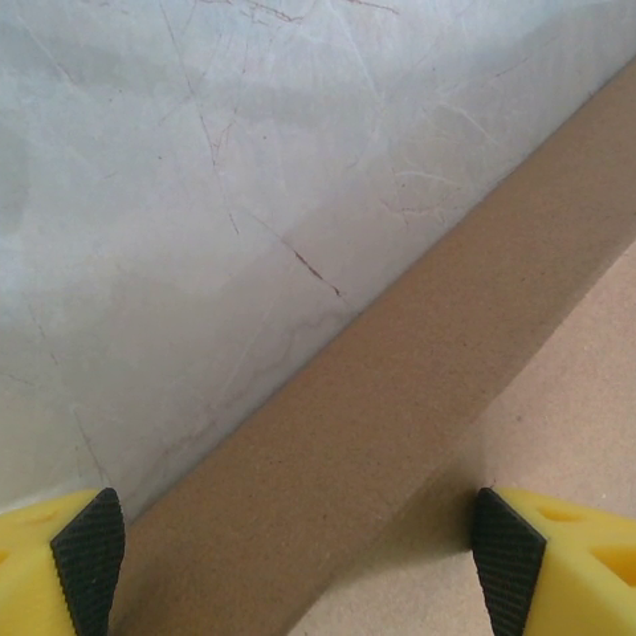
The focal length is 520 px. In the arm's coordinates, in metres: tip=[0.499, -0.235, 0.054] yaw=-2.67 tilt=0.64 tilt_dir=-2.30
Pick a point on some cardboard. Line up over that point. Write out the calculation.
Cardboard: at (235, 553)
Where the gripper would land: (295, 516)
Offset right in the picture ≈ -0.013 m
Offset up in the picture ≈ -0.003 m
Picture right, in the arm's axes = (cos(yaw), sin(yaw)) = (cos(-2.67), sin(-2.67)) = (-0.891, -0.454)
Picture up, in the arm's axes = (-sin(yaw), cos(yaw)) = (0.454, -0.891)
Move = offset right × picture right + offset up × picture up = -0.013 × (-0.891, -0.454) + (-0.003) × (0.454, -0.891) = (0.010, 0.009) m
Goal = tip + move = (0.499, -0.235) + (0.010, 0.009) = (0.509, -0.226) m
Distance to move = √(0.010² + 0.009²) = 0.013 m
Lined up before the move (within 0.02 m)? 0.013 < 0.02, so yes
